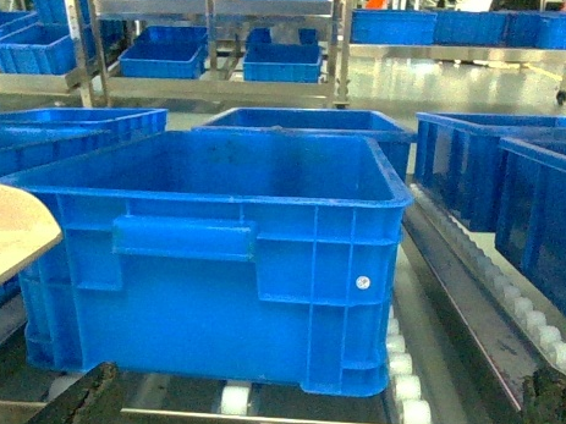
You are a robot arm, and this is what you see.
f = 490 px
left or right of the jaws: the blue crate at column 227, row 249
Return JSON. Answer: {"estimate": "left"}
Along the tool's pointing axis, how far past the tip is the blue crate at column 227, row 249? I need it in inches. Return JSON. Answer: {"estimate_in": 9.0}
